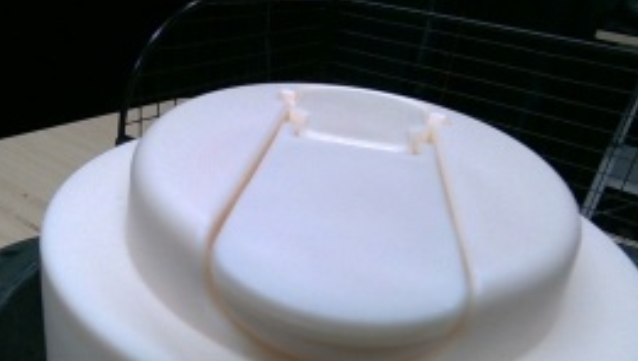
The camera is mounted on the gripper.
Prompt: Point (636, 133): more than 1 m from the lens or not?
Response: Yes

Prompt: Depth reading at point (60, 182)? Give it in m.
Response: 0.43 m.

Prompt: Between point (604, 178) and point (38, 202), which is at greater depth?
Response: That's point (604, 178).

